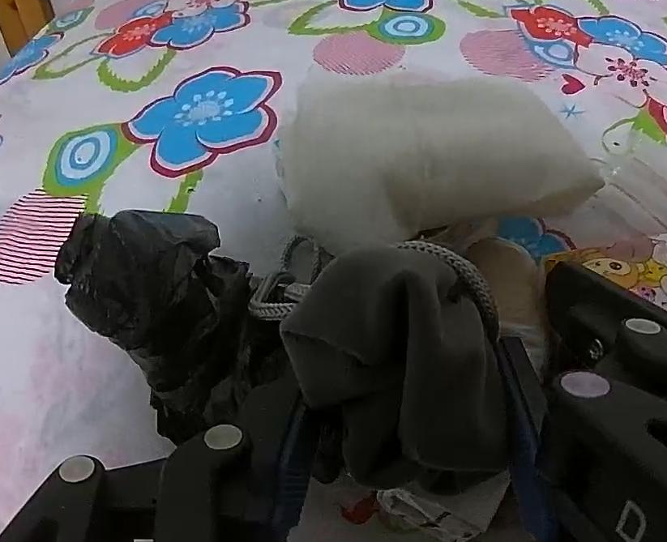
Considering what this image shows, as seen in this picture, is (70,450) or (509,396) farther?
(70,450)

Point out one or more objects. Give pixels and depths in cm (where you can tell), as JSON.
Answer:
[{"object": "white folded cloth", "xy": [433, 154], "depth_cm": 12.3}, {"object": "black plastic bag", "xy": [143, 289], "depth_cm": 11.2}, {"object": "cord", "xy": [467, 271]}]

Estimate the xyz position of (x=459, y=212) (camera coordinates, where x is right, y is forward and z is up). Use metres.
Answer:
(0.033, 0.126, 0.015)

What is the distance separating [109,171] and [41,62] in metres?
0.189

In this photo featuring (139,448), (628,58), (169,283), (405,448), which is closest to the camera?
(405,448)

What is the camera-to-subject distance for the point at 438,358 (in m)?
0.084

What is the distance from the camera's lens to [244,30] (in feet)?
0.978

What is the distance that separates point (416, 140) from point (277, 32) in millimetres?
210

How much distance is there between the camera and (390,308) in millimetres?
86

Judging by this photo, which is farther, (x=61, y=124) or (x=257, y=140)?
(x=61, y=124)

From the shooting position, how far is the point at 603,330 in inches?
3.53

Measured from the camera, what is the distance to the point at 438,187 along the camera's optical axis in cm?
12.4

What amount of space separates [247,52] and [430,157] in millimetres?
199

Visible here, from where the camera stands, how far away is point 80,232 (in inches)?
4.60

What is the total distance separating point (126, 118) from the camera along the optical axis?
0.806 ft

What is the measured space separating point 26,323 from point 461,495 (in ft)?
0.541

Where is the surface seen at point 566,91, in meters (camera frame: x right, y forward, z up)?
(0.120, 0.226, 0.092)

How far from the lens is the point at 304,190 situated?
0.126m
